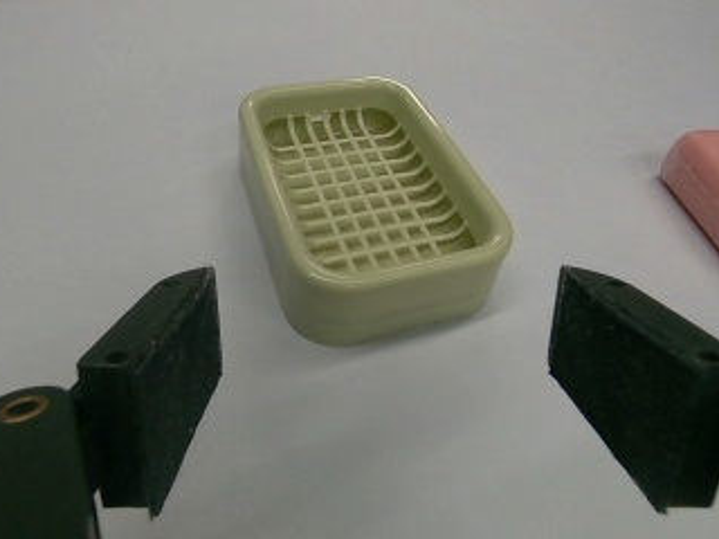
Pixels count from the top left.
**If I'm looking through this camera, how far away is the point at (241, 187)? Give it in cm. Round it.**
about 22 cm

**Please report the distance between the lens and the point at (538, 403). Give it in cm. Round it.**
about 17 cm

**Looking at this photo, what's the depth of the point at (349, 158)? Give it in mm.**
about 224 mm

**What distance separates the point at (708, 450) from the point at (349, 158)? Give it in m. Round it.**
about 0.18 m

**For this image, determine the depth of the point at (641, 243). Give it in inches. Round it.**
about 9 in

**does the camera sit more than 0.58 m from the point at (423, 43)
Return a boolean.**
false

